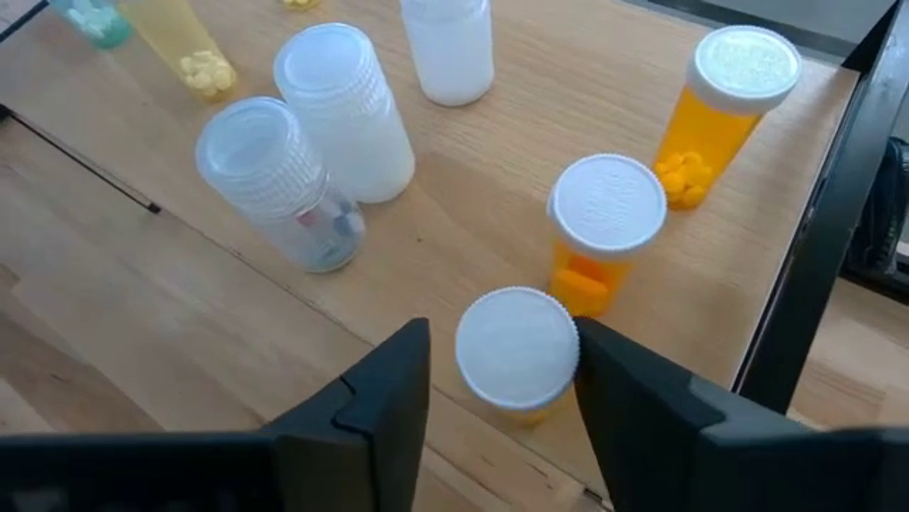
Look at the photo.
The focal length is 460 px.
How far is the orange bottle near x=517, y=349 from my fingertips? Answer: 1.5 centimeters.
